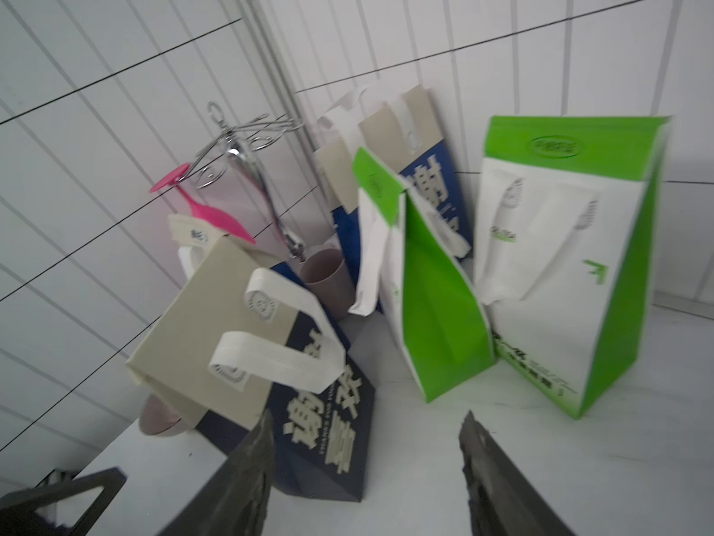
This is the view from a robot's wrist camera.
1. Need to align with the bag @ x=569, y=172: what's my horizontal and vertical correction? No need to be exact. Spell it out.
Right by one hundred thirty-four millimetres; up by fifty-two millimetres
2. The gripper needs to line up with the white handle @ x=244, y=352; what side-to-side move does that take? No need to be exact. Spell it out.
Left by ninety millimetres
3. Determine if the end effector, advanced 200 millimetres along its pointing direction, would still be short of the white handle @ x=244, y=352.
No
4. Compute the depth of the bag @ x=569, y=172 in camera coordinates. No need to be exact. Spell it out.
Two hundred two millimetres
